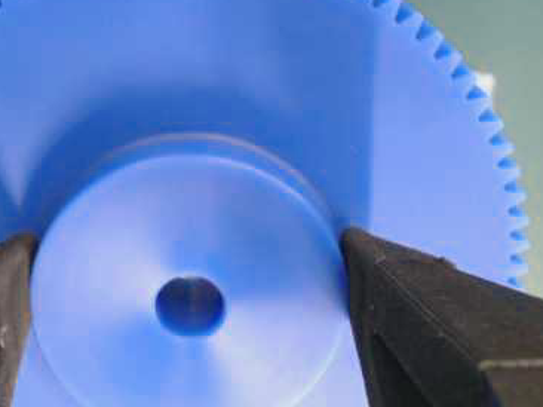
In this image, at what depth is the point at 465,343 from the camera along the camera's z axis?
0.340ft

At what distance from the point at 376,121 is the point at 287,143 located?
1.6cm

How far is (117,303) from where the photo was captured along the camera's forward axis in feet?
0.520

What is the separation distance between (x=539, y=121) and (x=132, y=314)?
0.166 meters

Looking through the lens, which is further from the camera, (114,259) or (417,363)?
(114,259)

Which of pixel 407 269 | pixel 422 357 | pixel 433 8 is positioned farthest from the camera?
pixel 433 8

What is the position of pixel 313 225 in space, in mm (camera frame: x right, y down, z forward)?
(7, 4, 157)

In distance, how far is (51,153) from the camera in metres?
0.165

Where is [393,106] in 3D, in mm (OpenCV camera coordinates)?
(21, -17, 167)

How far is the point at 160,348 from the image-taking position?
0.163 m

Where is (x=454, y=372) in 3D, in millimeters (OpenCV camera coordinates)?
(19, 18, 101)

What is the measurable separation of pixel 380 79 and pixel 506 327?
0.224ft

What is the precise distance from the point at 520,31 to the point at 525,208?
5.4cm

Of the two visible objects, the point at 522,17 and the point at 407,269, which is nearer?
the point at 407,269

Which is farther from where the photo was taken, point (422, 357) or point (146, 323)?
point (146, 323)

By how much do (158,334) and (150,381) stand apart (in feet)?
0.033

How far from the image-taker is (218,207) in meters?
0.154

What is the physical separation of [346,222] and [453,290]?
0.051 metres

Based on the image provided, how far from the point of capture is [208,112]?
163mm

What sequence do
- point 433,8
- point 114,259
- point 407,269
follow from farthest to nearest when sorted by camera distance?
1. point 433,8
2. point 114,259
3. point 407,269

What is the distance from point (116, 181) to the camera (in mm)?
151

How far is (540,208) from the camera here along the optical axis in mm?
292

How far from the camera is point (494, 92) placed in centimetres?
27.9
